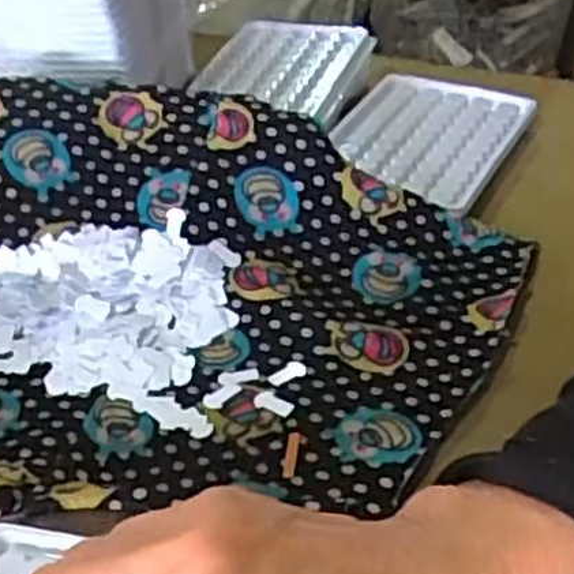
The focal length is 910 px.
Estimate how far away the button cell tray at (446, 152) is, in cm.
52.6
